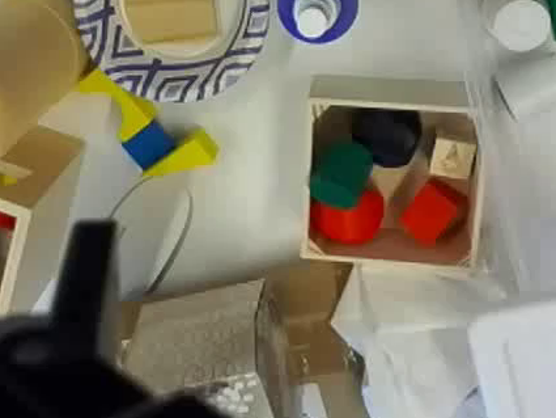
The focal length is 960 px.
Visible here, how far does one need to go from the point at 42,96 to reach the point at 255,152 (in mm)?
195

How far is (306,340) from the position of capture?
0.820 meters

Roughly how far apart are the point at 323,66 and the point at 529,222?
0.688ft

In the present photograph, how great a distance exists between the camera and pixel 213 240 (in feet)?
2.719

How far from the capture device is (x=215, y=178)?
2.641ft

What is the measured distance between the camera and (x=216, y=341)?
734 millimetres

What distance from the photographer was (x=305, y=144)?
2.585ft

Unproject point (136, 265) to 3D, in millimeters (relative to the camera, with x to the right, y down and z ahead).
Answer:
(-126, 49, 843)

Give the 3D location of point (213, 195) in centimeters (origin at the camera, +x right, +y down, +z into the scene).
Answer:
(-5.5, -1.1, 81.2)

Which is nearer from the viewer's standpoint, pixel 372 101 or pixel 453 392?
pixel 372 101

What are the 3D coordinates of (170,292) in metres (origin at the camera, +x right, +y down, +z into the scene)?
(-0.096, 0.074, 0.853)

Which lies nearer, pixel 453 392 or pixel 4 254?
pixel 4 254

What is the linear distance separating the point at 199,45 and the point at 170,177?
0.401ft

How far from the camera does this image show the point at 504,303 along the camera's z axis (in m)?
0.711

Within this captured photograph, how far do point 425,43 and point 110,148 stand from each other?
0.889ft

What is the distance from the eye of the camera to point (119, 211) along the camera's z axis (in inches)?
32.42

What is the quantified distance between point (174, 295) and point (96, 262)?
71.9 centimetres

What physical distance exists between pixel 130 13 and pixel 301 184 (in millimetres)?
199

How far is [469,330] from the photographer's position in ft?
2.345

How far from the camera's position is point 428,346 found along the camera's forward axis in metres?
0.789
